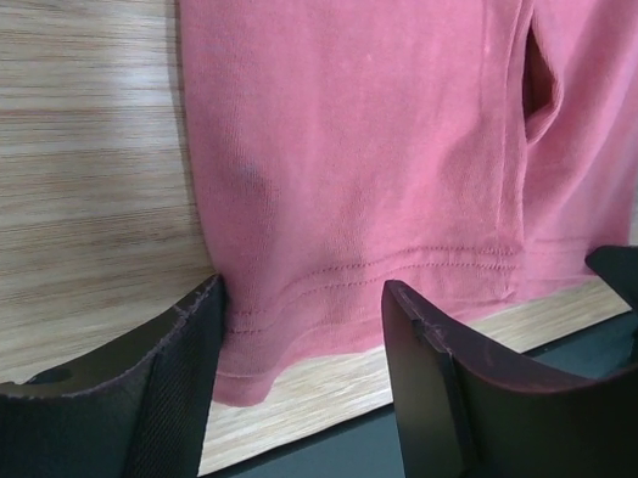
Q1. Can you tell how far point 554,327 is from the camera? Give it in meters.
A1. 0.259 m

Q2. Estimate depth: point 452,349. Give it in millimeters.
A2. 91 mm

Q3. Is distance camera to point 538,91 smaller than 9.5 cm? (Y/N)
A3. N

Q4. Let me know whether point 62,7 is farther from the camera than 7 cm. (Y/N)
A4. Y

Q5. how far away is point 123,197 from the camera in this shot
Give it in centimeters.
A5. 12.9 cm

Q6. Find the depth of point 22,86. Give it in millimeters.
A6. 110 mm

